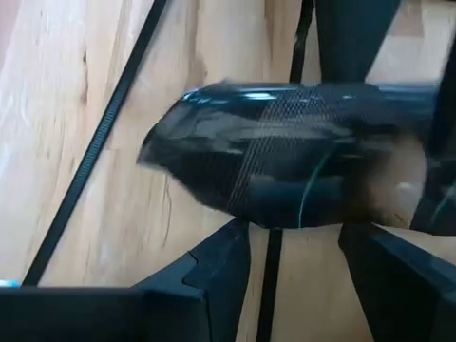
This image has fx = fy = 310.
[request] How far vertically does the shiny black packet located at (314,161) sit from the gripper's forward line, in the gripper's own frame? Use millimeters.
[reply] up by 24 millimeters
